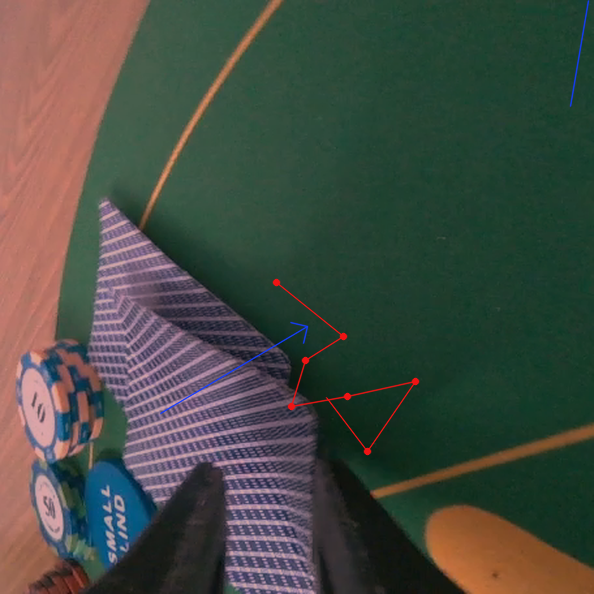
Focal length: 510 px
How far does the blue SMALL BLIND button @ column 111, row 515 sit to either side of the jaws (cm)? Best guess: 5.5 centimetres left.
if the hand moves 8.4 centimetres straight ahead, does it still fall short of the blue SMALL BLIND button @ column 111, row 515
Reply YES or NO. NO
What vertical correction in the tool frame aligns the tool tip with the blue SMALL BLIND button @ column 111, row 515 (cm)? Around 6.8 centimetres down, I think.
